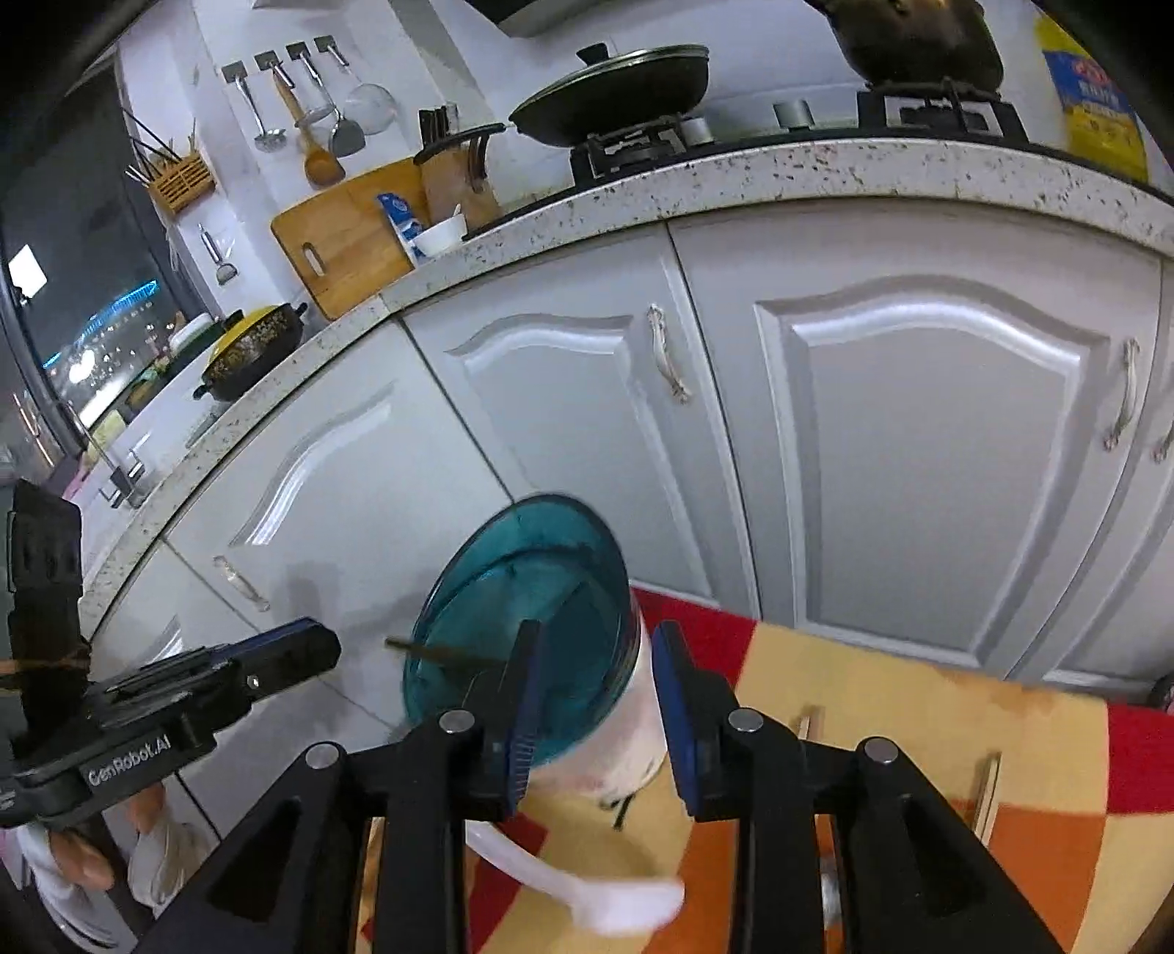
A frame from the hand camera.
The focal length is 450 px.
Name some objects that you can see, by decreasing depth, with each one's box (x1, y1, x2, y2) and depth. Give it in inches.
1. white bowl: [414, 213, 467, 258], 28.2 in
2. wooden knife block: [420, 145, 502, 230], 27.8 in
3. wooden cutting board: [271, 159, 431, 320], 27.2 in
4. dark metal pot: [193, 303, 307, 401], 24.8 in
5. teal and white bucket: [404, 495, 666, 799], 9.0 in
6. wooden chopstick: [795, 707, 823, 741], 8.5 in
7. wooden chopstick: [384, 636, 502, 669], 8.1 in

